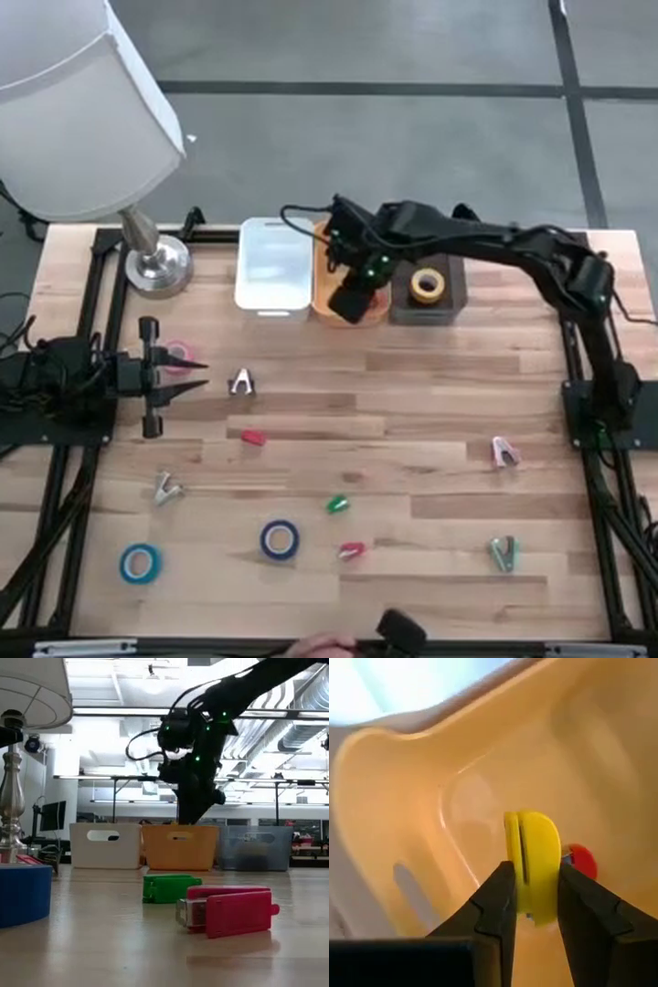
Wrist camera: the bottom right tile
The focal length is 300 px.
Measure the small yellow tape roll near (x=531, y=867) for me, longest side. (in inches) 1.5
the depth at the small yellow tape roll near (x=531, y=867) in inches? 3.8
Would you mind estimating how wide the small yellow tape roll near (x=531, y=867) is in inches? 0.6
